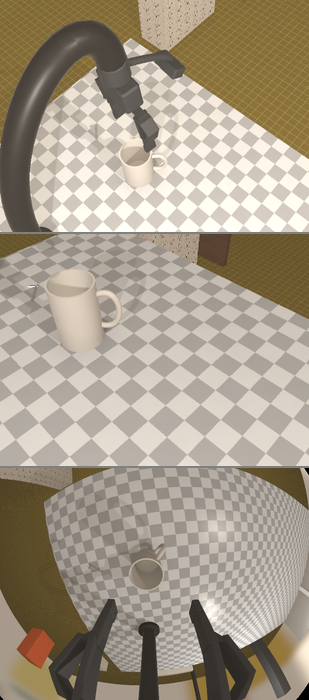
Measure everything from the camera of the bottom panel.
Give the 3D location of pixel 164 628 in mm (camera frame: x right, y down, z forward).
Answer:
(43, 192, 489)

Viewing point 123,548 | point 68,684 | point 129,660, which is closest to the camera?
point 68,684

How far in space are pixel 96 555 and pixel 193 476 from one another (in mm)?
396

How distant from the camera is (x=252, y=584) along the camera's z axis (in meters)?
0.415

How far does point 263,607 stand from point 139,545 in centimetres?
78.9

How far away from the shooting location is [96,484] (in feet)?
0.762

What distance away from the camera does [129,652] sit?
577 mm

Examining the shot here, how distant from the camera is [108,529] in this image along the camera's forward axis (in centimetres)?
30.2

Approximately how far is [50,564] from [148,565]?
1.586 m

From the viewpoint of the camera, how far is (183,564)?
1.192ft

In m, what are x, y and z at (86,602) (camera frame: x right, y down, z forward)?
(-0.272, 0.077, 0.415)

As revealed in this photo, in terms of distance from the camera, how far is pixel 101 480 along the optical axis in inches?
8.95

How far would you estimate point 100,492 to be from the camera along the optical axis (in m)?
0.246

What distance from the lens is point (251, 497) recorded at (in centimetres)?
24.9

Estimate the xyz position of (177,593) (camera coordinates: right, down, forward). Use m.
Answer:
(0.081, 0.033, 0.410)

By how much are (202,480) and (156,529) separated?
22.4 centimetres

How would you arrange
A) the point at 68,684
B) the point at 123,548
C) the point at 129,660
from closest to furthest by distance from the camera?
1. the point at 68,684
2. the point at 123,548
3. the point at 129,660

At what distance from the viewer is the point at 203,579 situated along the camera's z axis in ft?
1.280

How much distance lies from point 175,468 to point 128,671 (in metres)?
1.137

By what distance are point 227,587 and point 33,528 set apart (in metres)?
2.137

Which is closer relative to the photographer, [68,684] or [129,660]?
[68,684]

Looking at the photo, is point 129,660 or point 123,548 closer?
point 123,548
